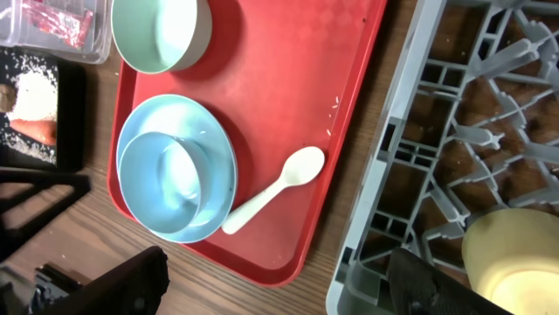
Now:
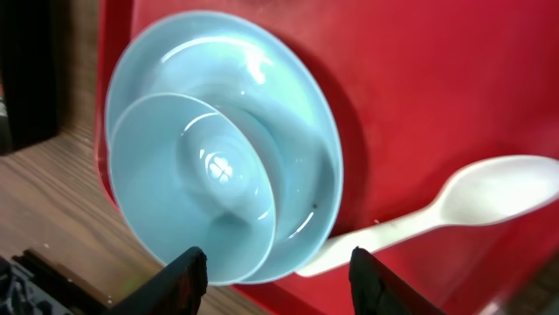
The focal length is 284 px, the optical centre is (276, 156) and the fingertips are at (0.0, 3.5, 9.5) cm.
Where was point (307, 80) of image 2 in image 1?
[216, 124]
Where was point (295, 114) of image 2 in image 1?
[216, 141]
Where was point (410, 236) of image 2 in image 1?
[273, 196]
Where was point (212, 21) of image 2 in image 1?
[170, 98]
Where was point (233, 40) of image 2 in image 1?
[181, 107]
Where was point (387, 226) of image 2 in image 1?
[262, 193]
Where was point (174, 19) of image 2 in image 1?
[152, 98]
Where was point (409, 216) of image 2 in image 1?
[271, 185]
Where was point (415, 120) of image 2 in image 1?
[268, 137]
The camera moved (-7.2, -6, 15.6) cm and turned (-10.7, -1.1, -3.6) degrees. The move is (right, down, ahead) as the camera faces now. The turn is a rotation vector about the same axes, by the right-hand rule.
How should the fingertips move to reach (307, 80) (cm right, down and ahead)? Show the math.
Match in image 1: (216, 124)
Lens distortion: small
With the camera's turn undone = (216, 124) rotated by (10.7, 1.1, 3.6) degrees = (223, 65)
Disparity in x = 223 - 307 = -84 px
Pixels from centre = 223 - 276 = -53 px
Depth = (focal length * move right - pixels from centre * move ahead) / disparity = (284 * (-7.2) - (-53) * 15.6) / (-84) = (-2044.8 - (-826.8)) / (-84) = -1218 / (-84) = 14.5 cm
Right of the camera = (x - centre x) * depth / focal length = (307 - 276) * 14.5 / 284 = 1.6 cm
Down from the camera = (y - centre y) * depth / focal length = (80 - 156) * 14.5 / 284 = -3.9 cm
From the fingertips = (right, down, depth) - fingertips = (1.6, -3.9, 14.5) - (0.0, 3.5, 9.5) = (1.6, -7.4, 5.0) cm
Would closing now pinch that exact spot? no
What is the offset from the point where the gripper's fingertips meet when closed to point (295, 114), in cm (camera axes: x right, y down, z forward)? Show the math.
Match in image 1: (216, 141)
Lens distortion: small
With the camera's turn undone = (216, 141) rotated by (10.7, 1.1, 3.6) degrees = (223, 83)
Disparity in x = 223 - 295 = -72 px
Pixels from centre = 223 - 276 = -53 px
Depth = (focal length * move right - pixels from centre * move ahead) / disparity = (284 * (-7.2) - (-53) * 15.6) / (-72) = (-2044.8 - (-826.8)) / (-72) = -1218 / (-72) = 16.9 cm
Right of the camera = (x - centre x) * depth / focal length = (295 - 276) * 16.9 / 284 = 1.1 cm
Down from the camera = (y - centre y) * depth / focal length = (114 - 156) * 16.9 / 284 = -2.5 cm
From the fingertips = (right, down, depth) - fingertips = (1.1, -2.5, 16.9) - (0.0, 3.5, 9.5) = (1.1, -6.0, 7.4) cm
Would closing now pinch that exact spot? no
